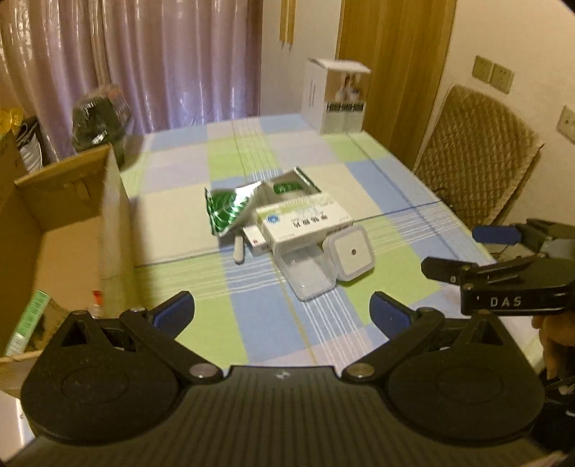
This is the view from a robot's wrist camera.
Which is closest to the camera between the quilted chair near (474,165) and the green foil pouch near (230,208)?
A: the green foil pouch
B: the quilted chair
A: the green foil pouch
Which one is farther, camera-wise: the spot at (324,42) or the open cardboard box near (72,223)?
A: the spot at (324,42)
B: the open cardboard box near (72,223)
A: the spot at (324,42)
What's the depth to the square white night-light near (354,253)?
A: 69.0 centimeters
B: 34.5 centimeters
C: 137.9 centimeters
B: 34.5 centimeters
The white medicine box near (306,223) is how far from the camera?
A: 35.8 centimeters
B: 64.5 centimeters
A: 35.8 centimeters
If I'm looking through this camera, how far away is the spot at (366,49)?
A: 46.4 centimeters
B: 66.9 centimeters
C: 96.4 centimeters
B: 66.9 centimeters
